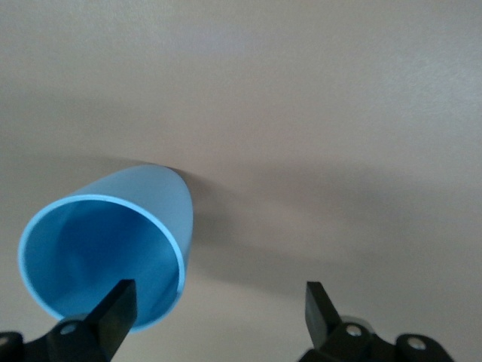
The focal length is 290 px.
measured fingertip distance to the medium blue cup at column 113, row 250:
0.087 meters.
